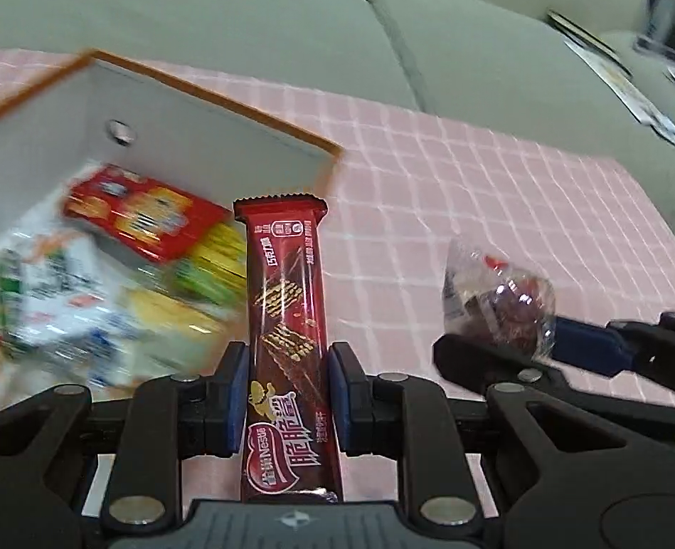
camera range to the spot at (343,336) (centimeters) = 39
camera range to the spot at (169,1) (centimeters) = 67
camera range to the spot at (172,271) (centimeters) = 32
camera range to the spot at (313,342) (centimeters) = 15
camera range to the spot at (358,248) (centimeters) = 45
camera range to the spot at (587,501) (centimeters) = 6
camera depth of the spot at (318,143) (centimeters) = 34
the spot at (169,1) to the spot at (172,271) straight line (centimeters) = 54
